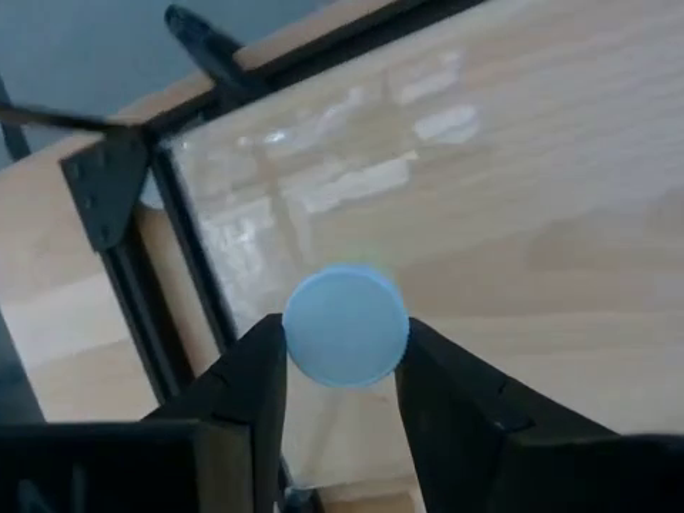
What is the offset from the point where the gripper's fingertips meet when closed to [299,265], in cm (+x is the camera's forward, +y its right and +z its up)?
(11.3, -2.2, 1.6)

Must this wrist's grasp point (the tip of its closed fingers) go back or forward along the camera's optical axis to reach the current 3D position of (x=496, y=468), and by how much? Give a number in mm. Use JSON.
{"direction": "back", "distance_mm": 49}

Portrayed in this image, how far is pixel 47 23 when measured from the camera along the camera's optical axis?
101.0 centimetres

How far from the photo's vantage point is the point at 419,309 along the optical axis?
0.708 ft

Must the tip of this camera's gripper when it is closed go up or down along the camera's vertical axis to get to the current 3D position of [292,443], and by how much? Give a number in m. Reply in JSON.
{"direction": "down", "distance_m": 0.079}

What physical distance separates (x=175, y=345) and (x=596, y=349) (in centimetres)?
23.1

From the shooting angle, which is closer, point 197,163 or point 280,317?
point 280,317

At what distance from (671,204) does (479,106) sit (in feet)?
0.27

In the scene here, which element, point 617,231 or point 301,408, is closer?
point 617,231

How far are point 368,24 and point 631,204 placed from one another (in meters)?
0.14

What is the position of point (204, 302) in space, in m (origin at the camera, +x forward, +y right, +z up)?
(0.263, -0.080, -0.027)

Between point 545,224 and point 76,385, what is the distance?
0.32 metres

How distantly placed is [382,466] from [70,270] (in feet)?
0.78

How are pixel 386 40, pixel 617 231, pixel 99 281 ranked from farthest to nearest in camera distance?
pixel 99 281 → pixel 386 40 → pixel 617 231

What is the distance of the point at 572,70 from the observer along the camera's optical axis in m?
0.19

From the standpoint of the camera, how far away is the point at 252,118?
0.21 meters

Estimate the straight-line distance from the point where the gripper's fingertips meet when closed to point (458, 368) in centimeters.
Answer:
3.6

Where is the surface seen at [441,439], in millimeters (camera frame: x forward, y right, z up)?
(78, 16, -31)

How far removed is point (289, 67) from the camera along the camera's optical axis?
0.23m

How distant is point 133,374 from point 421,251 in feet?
0.72

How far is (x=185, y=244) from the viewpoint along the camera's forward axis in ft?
0.85

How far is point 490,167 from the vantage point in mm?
198

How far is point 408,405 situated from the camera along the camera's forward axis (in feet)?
0.31

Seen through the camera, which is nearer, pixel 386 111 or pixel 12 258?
pixel 386 111

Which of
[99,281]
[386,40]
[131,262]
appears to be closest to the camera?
[386,40]

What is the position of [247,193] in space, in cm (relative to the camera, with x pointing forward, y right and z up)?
(22.1, -4.6, 3.1)

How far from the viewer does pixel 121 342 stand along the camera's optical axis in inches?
11.96
